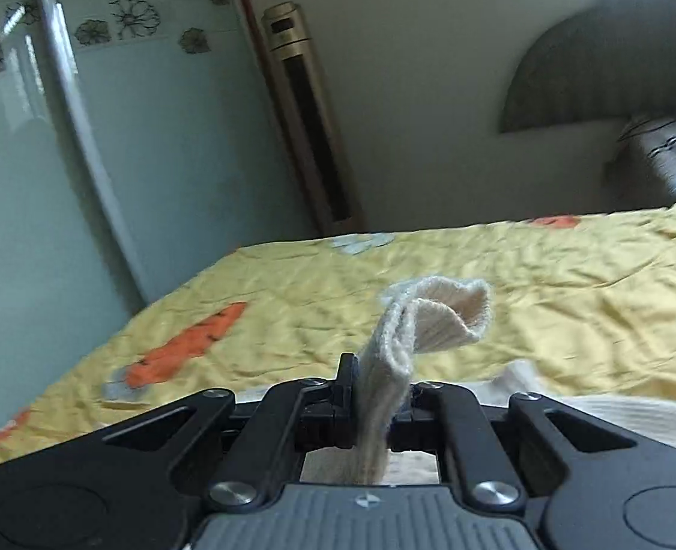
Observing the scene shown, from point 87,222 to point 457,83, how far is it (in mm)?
1097

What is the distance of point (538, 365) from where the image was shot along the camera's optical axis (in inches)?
12.63

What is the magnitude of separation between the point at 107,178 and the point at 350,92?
823mm

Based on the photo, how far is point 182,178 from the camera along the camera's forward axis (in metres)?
1.15

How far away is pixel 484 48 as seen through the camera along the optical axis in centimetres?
115.4

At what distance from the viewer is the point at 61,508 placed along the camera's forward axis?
0.05 metres

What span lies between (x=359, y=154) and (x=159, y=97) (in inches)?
26.81

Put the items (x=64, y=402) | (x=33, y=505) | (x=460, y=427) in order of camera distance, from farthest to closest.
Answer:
(x=64, y=402) > (x=460, y=427) > (x=33, y=505)

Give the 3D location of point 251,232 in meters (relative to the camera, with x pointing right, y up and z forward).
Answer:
(-0.273, 0.134, 1.398)

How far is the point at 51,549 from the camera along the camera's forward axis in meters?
0.04

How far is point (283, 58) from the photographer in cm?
119.7

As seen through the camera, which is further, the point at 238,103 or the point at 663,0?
the point at 238,103

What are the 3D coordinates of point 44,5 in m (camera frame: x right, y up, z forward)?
(-0.693, 0.607, 0.727)

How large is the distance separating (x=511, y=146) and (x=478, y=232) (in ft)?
2.62

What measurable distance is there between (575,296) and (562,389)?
135 mm

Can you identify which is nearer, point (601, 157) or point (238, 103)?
point (601, 157)

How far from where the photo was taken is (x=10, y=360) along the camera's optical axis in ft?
2.39

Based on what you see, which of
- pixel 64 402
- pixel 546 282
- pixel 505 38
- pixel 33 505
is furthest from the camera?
pixel 505 38

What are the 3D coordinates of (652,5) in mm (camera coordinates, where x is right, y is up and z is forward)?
(874, 749, 847)

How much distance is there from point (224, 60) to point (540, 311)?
4.229 ft

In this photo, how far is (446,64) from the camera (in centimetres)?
122.2

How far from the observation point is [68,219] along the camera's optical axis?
2.863ft

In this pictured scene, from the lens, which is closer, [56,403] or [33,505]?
[33,505]
